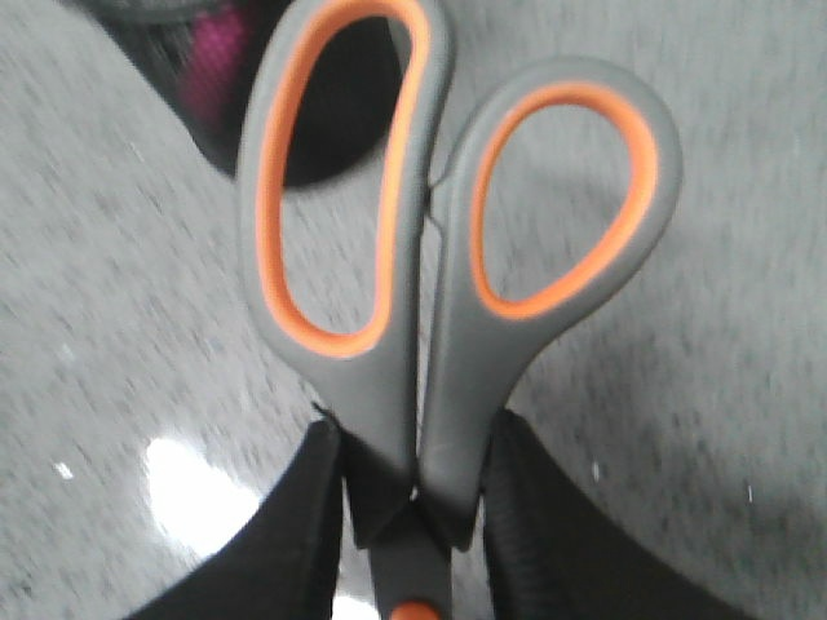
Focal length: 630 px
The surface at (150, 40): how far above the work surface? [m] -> 0.066 metres
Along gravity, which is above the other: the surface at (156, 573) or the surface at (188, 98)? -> the surface at (188, 98)
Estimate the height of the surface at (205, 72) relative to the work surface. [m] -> 0.054 metres
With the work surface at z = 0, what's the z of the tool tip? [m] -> 0.086 metres
